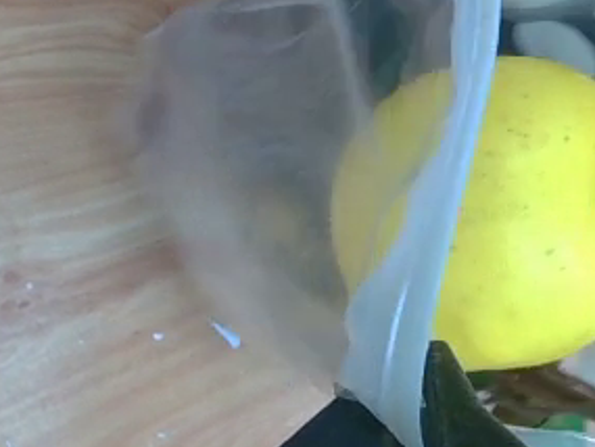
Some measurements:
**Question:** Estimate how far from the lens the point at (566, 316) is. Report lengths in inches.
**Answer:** It's roughly 7.1in from the lens.

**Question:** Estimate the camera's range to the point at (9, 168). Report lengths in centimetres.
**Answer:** 32.2cm, roughly.

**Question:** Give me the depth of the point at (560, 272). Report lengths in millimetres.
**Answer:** The camera is 176mm from the point at (560, 272).

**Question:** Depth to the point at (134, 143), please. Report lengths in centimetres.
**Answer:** It's about 33.0cm away.

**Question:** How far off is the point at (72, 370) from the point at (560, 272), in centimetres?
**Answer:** Around 21.5cm, point to point.

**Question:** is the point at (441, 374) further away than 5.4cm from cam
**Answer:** Yes.

